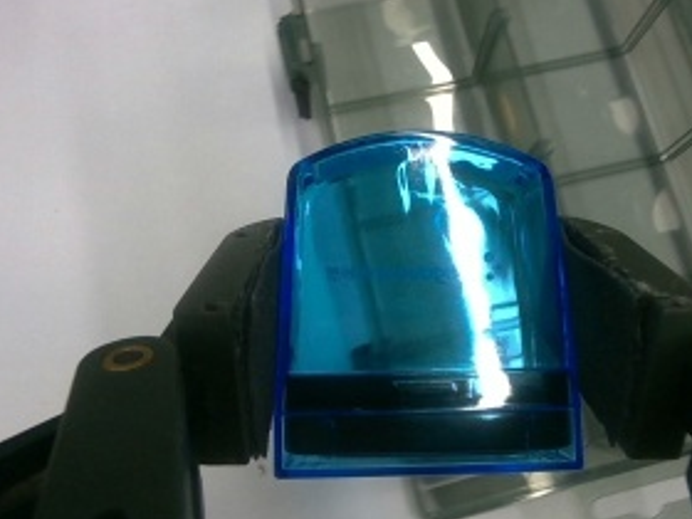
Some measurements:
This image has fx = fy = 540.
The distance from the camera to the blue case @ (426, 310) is 3.2in.
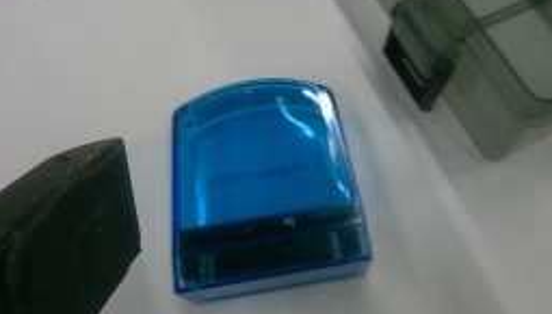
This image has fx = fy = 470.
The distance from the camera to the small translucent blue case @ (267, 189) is 5.0in.
